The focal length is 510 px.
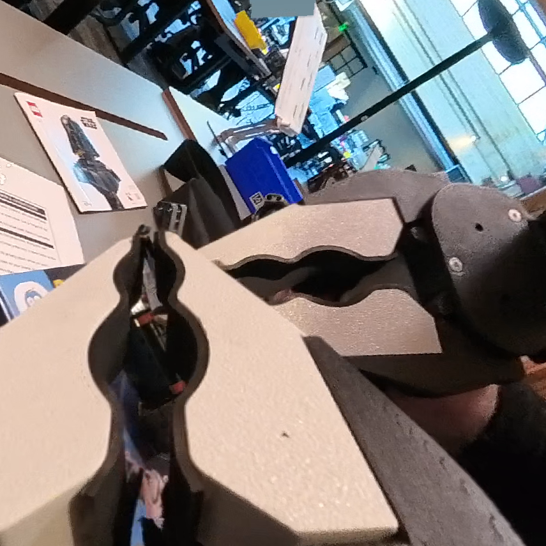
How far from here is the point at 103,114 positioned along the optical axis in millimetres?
839

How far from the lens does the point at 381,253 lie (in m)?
0.21

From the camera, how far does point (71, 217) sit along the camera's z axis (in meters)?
0.59

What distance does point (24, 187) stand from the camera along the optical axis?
0.53m

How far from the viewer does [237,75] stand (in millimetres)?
4869

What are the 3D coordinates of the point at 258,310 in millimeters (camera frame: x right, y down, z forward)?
(-4, 7, 104)

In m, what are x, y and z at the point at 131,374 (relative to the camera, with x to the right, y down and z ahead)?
(-0.126, 0.090, 0.434)

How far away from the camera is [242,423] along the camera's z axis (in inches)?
3.07

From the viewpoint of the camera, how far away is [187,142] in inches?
36.67

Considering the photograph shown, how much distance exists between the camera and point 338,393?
0.09 meters

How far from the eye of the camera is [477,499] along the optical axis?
7.4 centimetres
